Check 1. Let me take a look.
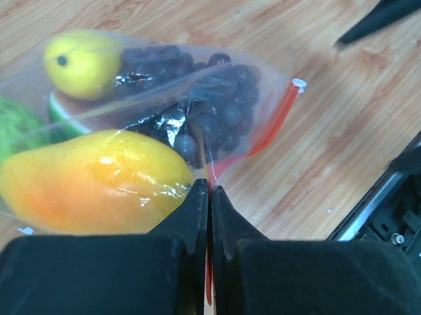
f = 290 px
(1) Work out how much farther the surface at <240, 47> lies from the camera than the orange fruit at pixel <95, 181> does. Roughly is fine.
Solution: Approximately 216 mm.
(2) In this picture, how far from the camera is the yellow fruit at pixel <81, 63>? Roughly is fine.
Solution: I'd estimate 227 mm.
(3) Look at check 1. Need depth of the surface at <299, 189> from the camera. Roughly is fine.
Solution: Approximately 341 mm.
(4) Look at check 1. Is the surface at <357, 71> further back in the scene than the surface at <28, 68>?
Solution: Yes
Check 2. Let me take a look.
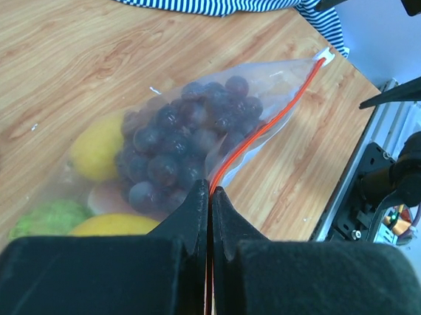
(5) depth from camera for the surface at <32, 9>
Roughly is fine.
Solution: Depth: 369 mm.
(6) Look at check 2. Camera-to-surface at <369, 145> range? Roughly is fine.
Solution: About 517 mm.
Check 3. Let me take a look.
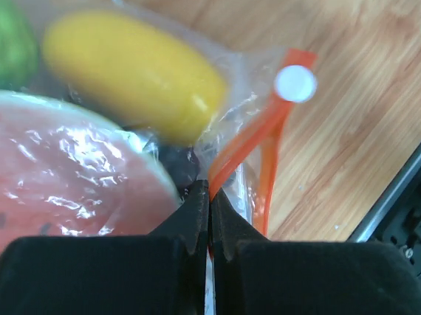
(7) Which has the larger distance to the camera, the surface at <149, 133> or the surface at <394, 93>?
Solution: The surface at <394, 93>, I'd say.
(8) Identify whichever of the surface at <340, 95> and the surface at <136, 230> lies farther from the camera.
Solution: The surface at <340, 95>, I'd say.
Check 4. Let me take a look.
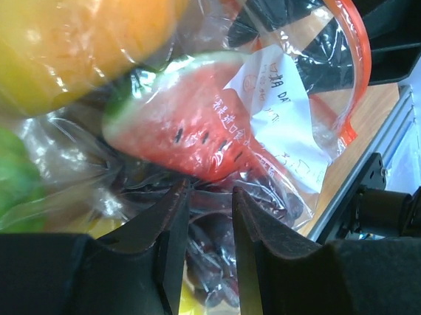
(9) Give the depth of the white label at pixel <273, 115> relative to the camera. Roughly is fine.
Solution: About 151 mm.
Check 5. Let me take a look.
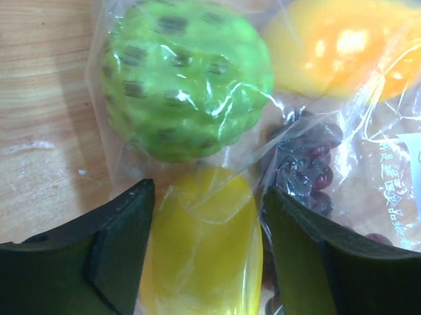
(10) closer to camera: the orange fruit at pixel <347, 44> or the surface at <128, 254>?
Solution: The nearer one is the surface at <128, 254>.
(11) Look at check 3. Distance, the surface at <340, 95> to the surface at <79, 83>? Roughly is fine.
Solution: I get 239 mm.
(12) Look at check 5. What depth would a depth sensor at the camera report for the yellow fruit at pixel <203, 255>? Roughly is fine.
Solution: Approximately 131 mm.
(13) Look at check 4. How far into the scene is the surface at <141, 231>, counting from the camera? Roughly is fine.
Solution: 83 mm from the camera.
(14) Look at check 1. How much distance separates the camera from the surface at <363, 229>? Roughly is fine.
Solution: Close to 345 mm.
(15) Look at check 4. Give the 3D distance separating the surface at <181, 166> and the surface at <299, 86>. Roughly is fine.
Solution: Somewhere around 71 mm.
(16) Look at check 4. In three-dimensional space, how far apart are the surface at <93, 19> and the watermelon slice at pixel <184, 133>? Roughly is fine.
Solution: 60 mm or so.
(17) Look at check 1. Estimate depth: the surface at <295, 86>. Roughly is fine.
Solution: Close to 360 mm.
